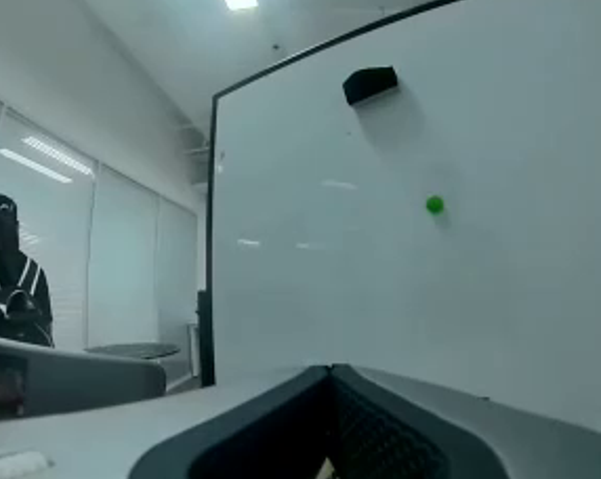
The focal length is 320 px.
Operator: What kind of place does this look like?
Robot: It looks like an indoor office or meeting room.
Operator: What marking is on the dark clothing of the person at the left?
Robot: White stripes
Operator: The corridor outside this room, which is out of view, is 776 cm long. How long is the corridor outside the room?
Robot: 776 cm
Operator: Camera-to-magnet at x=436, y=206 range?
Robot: Roughly 0.53 m from the viewpoint.
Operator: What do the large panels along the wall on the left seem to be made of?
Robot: Glass
